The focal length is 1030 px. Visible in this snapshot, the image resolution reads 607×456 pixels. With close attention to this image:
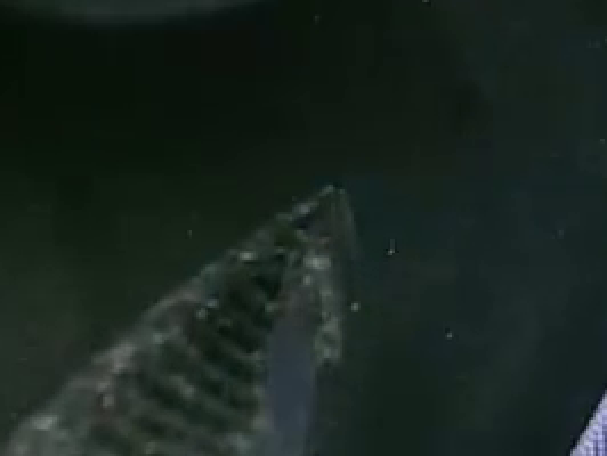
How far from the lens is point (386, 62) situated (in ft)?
0.610

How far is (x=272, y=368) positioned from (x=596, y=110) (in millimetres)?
106

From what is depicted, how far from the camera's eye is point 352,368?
0.639 feet

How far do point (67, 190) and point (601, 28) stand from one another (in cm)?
10.0

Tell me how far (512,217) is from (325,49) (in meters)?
0.047

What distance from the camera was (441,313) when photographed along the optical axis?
19.4cm

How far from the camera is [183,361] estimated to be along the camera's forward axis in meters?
0.106

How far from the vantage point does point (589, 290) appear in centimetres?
19.5

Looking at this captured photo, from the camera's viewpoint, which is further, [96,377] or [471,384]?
[471,384]

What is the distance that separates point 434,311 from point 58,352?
0.066 meters

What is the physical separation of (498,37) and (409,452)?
79mm

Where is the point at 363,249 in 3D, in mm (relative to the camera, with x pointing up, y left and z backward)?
(-4, -11, -191)

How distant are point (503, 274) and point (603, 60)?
4.5 cm

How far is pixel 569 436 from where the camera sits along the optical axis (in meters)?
0.199

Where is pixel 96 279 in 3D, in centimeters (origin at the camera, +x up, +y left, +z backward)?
(-0.8, 3.5, -19.0)

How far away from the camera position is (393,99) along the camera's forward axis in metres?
0.187

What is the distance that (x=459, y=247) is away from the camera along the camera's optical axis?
192mm

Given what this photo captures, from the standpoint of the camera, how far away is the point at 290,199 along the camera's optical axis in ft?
0.621

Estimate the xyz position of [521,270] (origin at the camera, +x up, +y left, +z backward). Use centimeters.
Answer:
(-0.8, -4.1, -19.4)
